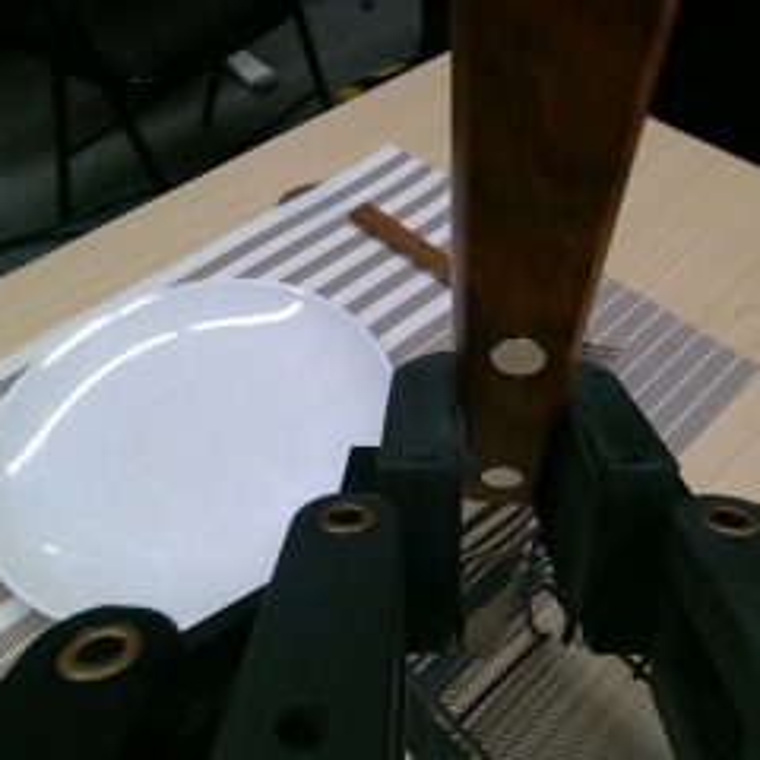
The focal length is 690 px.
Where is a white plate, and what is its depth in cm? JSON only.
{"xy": [185, 419], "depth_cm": 34.9}
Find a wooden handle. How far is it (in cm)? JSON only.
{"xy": [558, 58], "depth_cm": 5.3}
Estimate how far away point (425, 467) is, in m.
0.075
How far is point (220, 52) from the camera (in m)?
1.116
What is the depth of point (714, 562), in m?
0.064
